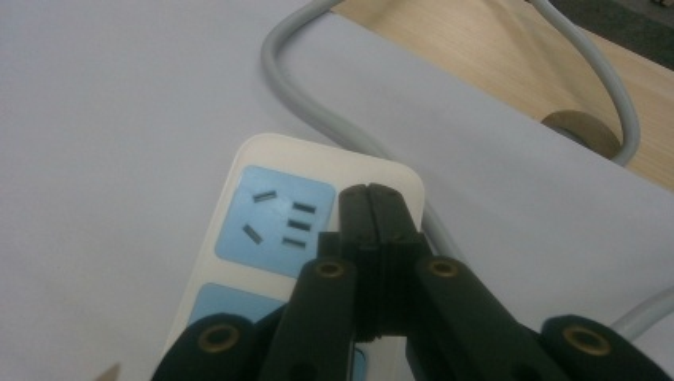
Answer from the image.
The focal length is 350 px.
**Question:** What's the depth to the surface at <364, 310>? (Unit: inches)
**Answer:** 3.2 inches

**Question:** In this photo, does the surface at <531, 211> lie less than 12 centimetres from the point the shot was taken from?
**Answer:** no

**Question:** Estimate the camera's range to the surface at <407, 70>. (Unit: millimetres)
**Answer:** 178 millimetres

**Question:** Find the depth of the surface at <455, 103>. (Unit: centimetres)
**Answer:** 17.3 centimetres

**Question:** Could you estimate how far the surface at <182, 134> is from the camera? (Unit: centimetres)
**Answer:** 16.0 centimetres

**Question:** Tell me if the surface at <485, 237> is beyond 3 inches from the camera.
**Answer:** yes

